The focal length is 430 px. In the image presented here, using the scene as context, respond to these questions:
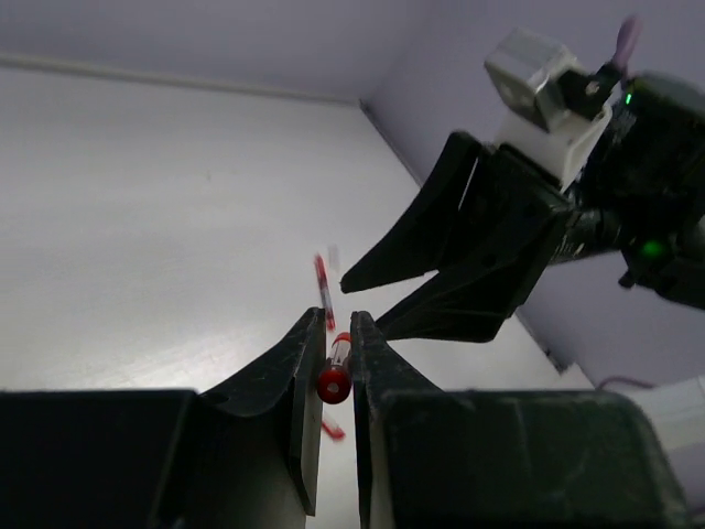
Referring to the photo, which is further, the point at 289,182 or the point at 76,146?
the point at 289,182

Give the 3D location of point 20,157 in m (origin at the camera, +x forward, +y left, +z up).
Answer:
(0.465, 0.365, 0.124)

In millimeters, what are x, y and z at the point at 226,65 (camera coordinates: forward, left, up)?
(749, 226, 359)

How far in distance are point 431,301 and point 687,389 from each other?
15.02 inches

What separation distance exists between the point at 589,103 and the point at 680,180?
8.4 centimetres

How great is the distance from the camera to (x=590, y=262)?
2.485 feet

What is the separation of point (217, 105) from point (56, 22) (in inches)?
8.88

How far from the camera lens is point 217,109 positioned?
698mm

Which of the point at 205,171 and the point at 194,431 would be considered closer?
the point at 194,431

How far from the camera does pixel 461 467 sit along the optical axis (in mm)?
30

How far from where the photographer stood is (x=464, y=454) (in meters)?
0.03

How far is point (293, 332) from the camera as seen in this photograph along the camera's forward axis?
12.1cm

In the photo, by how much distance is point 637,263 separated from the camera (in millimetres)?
286

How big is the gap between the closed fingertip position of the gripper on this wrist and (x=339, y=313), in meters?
0.43

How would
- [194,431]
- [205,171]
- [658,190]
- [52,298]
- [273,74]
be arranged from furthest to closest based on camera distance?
[273,74] > [205,171] > [52,298] > [658,190] > [194,431]

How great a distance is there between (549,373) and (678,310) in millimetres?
223

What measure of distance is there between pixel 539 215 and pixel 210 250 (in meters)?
0.41

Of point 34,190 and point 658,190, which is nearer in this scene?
point 658,190

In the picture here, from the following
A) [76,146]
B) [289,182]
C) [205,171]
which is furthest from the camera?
[289,182]

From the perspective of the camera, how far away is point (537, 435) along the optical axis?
0.104 feet

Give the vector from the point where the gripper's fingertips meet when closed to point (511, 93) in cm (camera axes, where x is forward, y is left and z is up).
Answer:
(6.9, -8.5, 10.7)

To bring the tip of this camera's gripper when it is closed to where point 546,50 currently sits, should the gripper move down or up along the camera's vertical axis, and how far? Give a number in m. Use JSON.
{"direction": "up", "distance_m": 0.122}

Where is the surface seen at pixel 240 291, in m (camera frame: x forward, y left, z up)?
(0.513, 0.137, -0.024)

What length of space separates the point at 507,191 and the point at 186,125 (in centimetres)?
54.7

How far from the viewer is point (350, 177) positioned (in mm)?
786

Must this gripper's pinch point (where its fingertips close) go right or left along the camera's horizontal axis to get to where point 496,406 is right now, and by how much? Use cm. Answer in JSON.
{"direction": "right", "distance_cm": 1.7}

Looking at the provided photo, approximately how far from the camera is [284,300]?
541 mm
